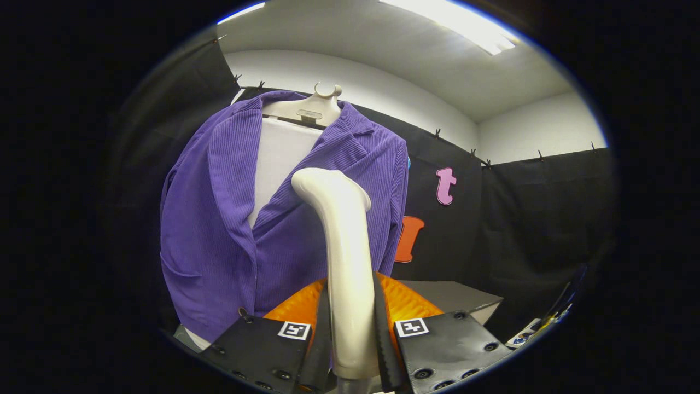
front-most of the spot at (289, 119), the spot at (376, 98)	The spot at (289, 119)
closest between the spot at (354, 81) and the spot at (232, 256)	The spot at (232, 256)
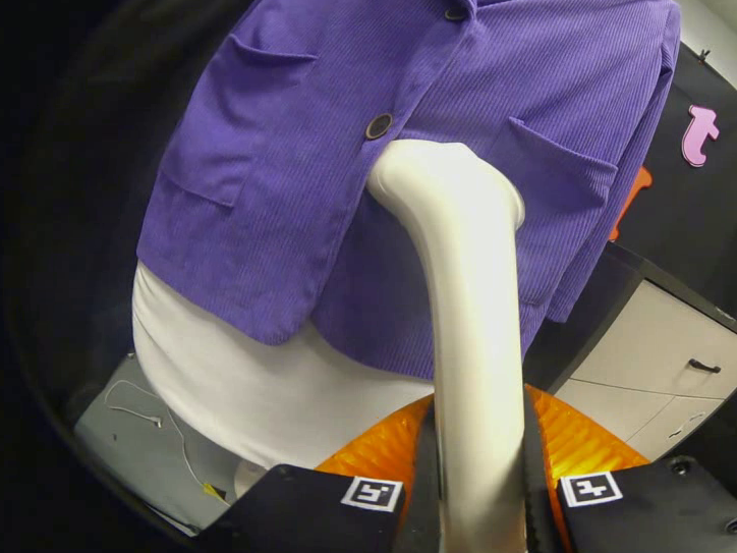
front-most of the spot at (427, 135), the spot at (410, 478)	The spot at (410, 478)
closest between the spot at (535, 463) and the spot at (605, 302)	The spot at (535, 463)
